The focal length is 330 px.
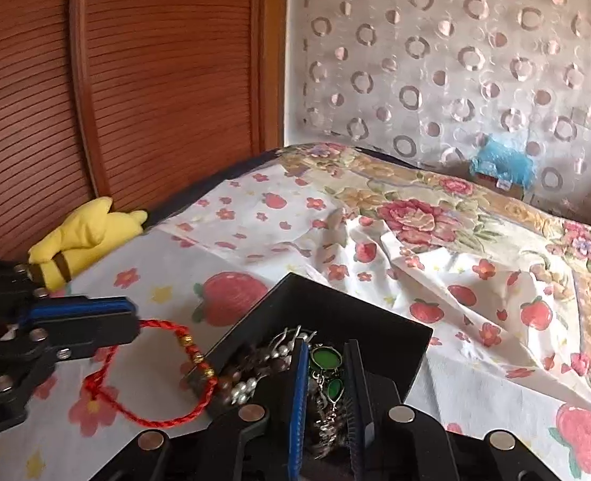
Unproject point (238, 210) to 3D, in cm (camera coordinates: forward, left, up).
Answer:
(90.6, 16.1, 8.5)

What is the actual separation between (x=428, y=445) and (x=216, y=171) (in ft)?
4.018

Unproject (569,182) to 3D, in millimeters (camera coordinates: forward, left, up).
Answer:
(1351, -1529, 378)

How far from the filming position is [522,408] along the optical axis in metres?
0.201

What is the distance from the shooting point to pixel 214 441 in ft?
0.211

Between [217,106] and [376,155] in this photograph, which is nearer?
[217,106]

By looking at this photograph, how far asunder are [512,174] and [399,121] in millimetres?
749

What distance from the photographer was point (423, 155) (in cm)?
187.8

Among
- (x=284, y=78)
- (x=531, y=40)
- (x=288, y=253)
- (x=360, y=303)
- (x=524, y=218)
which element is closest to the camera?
(x=360, y=303)

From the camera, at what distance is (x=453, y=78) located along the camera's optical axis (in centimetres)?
154.0

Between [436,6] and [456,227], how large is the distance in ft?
4.517

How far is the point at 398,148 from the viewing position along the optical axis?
1.949 meters

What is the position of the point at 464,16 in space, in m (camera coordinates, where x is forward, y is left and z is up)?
(1.305, -0.877, 1.267)

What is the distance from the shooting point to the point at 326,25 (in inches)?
69.65

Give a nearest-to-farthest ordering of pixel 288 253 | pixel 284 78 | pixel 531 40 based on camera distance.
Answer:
pixel 288 253 → pixel 531 40 → pixel 284 78

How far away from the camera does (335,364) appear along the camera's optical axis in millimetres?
121

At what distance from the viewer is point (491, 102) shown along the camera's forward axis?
1.488 metres

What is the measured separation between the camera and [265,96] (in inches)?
49.43

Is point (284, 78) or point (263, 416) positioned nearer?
point (263, 416)

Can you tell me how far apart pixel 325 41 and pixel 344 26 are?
0.559ft

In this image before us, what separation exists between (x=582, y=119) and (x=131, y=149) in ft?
6.799

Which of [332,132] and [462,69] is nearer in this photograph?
[462,69]

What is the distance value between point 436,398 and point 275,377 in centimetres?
19.4
